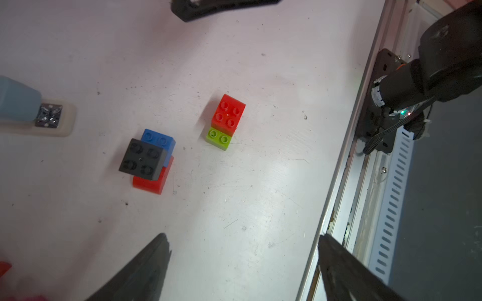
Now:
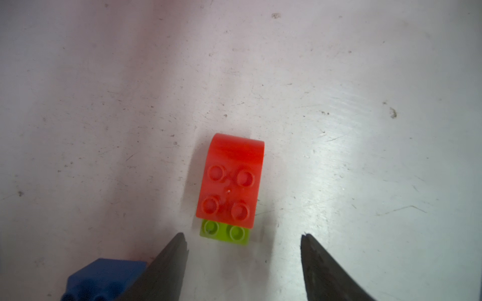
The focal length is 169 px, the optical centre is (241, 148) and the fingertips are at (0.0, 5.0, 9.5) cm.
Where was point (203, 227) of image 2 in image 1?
[209, 133]
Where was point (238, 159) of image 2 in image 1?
[234, 103]
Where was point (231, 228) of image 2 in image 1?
[222, 136]
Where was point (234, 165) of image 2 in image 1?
[232, 105]
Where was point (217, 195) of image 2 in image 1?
[222, 116]
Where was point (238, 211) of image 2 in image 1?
[229, 125]
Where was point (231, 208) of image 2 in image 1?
[227, 121]
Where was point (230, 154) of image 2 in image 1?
[231, 101]
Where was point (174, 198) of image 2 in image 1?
[191, 123]
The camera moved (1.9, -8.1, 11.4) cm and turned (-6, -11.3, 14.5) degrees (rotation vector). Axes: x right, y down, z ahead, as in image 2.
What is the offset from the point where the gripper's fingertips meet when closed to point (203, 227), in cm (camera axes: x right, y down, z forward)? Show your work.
Match in image 1: (209, 133)
Lens distortion: small
With the camera's turn undone = (209, 133) rotated by (6, 11.3, -14.5) degrees = (237, 120)
Disparity in y = 120 - 227 = -107 px
Pixels from centre = 120 - 148 = -28 px
Depth = (focal length × move down - pixels from centre × move ahead) / disparity = (169 × (-8.1) - (-28) × 11.4) / (-107) = (-1368.9 - (-319.2)) / (-107) = -1049.7 / (-107) = 9.8 cm
Right of the camera ≈ -2.2 cm
Down from the camera ≈ 4.3 cm
From the fingertips = (right, down, depth) - fingertips = (-2.2, 4.3, 9.8) - (0.0, 5.0, 9.5) = (-2.2, -0.7, 0.3) cm
Would the fingertips close on that exact spot? maybe
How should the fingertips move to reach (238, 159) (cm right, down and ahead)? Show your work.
Match in image 1: (234, 103)
Lens distortion: small, but non-square pixels can throw off triangulation
Depth ≈ 9.6 cm
Right of the camera = (x - centre x) × depth / focal length = (238 - 241) × 9.6 / 169 = -0.2 cm
Down from the camera = (y - centre y) × depth / focal length = (159 - 148) × 9.6 / 169 = 0.6 cm
From the fingertips = (right, down, depth) - fingertips = (-0.2, 0.6, 9.6) - (0.0, 5.0, 9.5) = (-0.2, -4.4, 0.1) cm
Would the fingertips close on that exact spot? no
